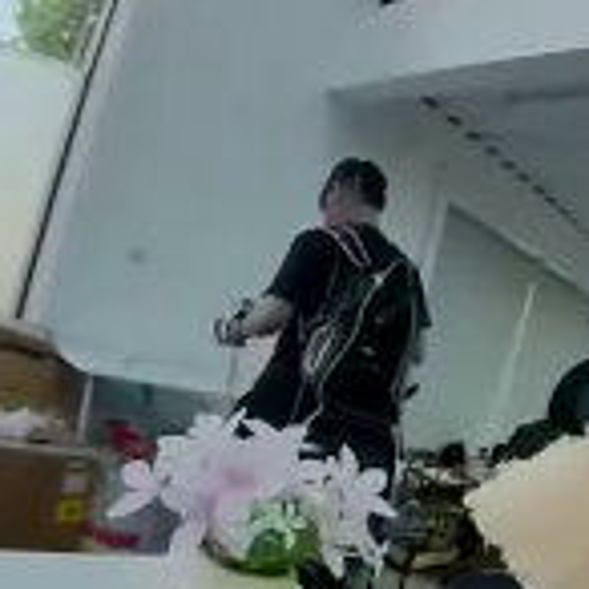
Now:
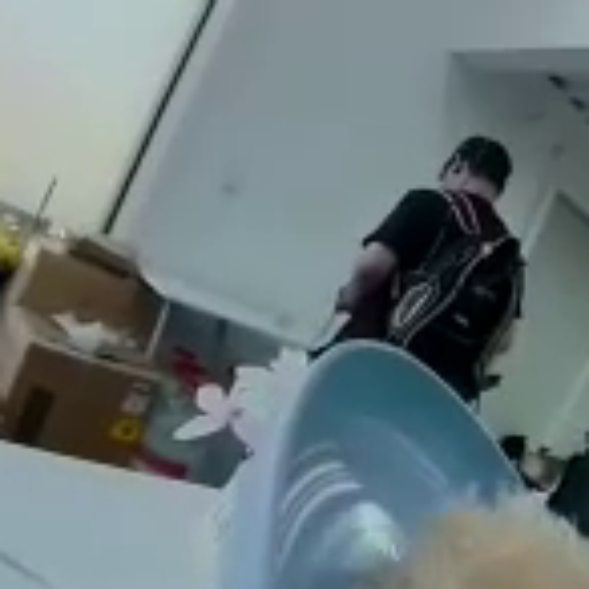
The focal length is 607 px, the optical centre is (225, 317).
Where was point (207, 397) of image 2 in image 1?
[132, 473]
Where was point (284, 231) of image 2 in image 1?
[193, 288]
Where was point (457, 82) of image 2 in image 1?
[337, 120]
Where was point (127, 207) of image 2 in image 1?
[35, 289]
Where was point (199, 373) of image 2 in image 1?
[133, 442]
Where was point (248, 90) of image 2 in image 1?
[136, 157]
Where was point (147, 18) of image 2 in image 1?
[28, 100]
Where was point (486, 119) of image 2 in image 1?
[368, 147]
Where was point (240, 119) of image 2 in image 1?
[133, 186]
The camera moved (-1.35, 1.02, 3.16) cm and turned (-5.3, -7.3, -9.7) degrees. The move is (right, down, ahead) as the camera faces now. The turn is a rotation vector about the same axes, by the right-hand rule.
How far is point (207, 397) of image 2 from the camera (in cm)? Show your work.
In image 1: (132, 473)
Lens distortion: small
Corrected for the turn = (132, 473) rotated by (5.3, 7.3, 9.7) degrees = (191, 402)
Disparity in x = 191 - 207 = -16 px
Pixels from centre = 191 - 225 = -34 px
Depth = (focal length · move right - pixels from centre · move ahead) / disparity = (607 · (-1.35) - (-34) · 3.16) / (-16) = (-819.45 - (-107.44)) / (-16) = -712.01 / (-16) = 44.5 cm
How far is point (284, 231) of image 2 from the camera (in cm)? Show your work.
In image 1: (193, 288)
Lens distortion: small
Corrected for the turn = (193, 288) rotated by (5.3, 7.3, 9.7) degrees = (280, 233)
Disparity in x = 280 - 284 = -4 px, too small to triangulate
Estimated depth ≈ 282.0 cm
